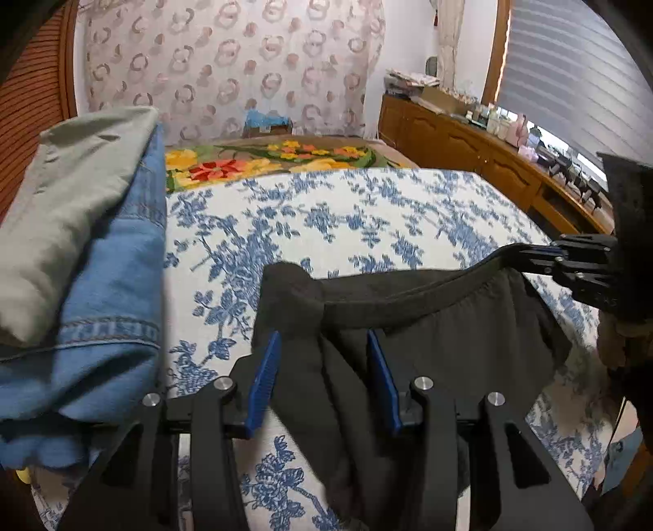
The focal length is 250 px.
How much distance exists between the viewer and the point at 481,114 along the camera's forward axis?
126.0 cm

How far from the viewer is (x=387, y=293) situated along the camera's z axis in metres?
0.16

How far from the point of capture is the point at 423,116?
1.46m

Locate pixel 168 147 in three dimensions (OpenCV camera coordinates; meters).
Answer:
(-1.178, -0.936, 1.458)

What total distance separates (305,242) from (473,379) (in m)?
0.17

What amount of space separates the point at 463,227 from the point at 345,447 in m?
0.26

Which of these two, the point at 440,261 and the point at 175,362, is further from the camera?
the point at 440,261

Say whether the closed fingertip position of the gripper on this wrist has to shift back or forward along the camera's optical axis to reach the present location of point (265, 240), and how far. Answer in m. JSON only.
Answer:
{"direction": "forward", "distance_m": 0.077}

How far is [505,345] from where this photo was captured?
13.8cm

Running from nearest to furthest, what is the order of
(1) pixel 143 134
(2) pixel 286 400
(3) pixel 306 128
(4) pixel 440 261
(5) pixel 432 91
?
(2) pixel 286 400, (1) pixel 143 134, (4) pixel 440 261, (5) pixel 432 91, (3) pixel 306 128

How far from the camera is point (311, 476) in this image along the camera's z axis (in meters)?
0.10

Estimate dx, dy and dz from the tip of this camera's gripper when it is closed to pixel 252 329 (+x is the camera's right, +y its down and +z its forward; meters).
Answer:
(-0.045, 0.002, 0.021)

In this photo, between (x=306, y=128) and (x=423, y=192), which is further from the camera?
(x=306, y=128)

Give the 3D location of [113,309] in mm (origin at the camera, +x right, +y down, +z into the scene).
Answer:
(-87, 16, 75)

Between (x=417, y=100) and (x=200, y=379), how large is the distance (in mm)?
2033

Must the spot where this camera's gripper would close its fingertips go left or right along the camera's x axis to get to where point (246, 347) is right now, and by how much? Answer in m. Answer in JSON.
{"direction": "left", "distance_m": 0.047}

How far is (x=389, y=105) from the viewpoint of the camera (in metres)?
1.74

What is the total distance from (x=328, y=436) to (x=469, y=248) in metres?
0.23

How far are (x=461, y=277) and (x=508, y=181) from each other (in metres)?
1.32

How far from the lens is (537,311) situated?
0.512ft

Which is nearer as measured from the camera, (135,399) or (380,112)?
(135,399)

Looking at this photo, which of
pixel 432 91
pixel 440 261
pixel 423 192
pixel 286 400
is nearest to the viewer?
pixel 286 400

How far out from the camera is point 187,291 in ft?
0.54

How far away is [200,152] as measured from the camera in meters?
1.01

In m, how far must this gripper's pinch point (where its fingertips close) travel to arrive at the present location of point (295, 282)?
0.04

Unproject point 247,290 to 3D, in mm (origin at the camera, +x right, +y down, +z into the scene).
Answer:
(-54, 13, 171)

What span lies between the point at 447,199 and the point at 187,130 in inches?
74.19
